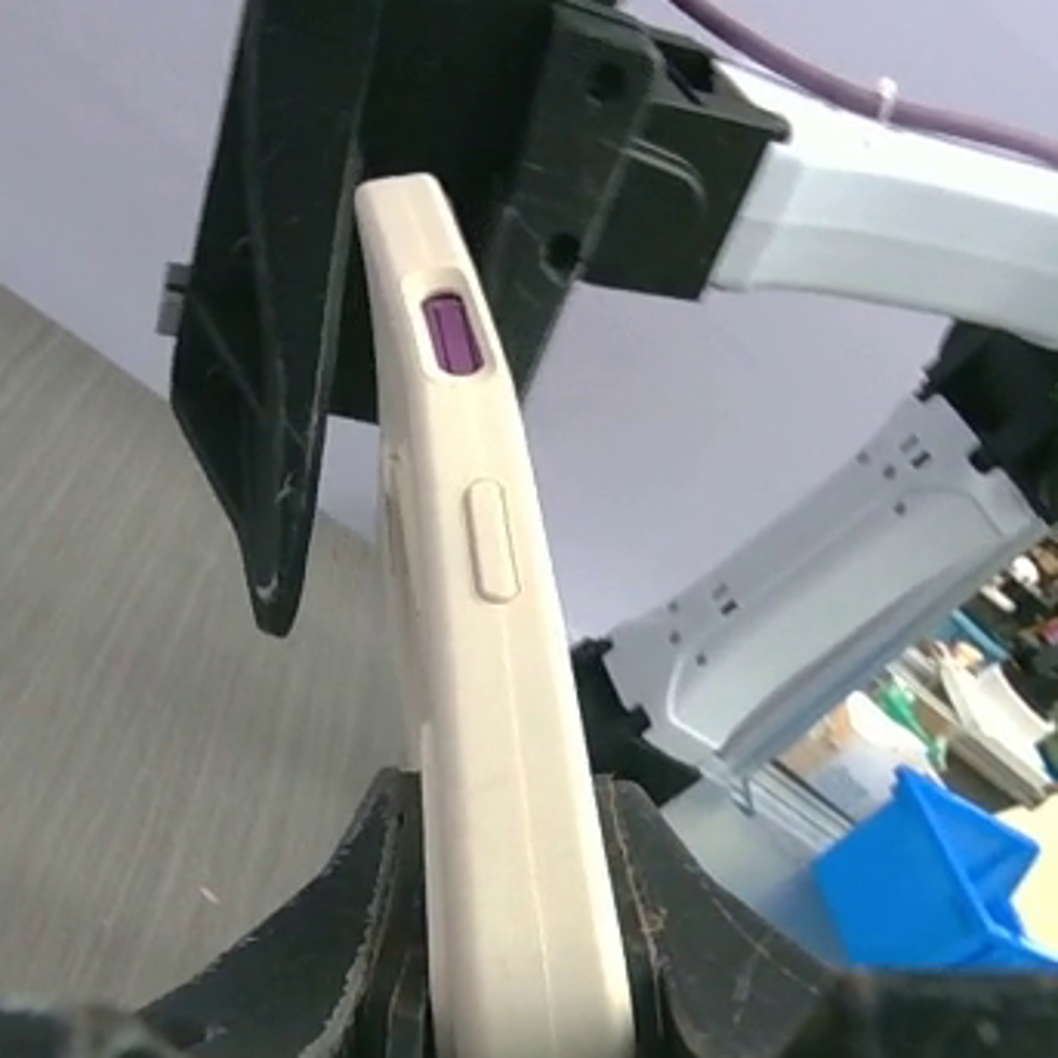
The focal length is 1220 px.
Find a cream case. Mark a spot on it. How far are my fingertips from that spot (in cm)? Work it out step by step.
Where the fingertips would meet: pixel (527, 796), depth ≈ 14.9 cm
Cream case: pixel (491, 704), depth ≈ 9.7 cm
Forward = object depth - fingertip depth = 9.7 - 14.9 = -5.2 cm
Right of the fingertips ≈ -0.2 cm
Down from the fingertips ≈ -1.4 cm
Total distance = √(forward² + right² + down²) = √((-5.2)² + (-0.2)² + (-1.4)²) = 5.4 cm
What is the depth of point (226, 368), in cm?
25.2
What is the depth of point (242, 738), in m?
0.60
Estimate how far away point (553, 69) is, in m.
0.22
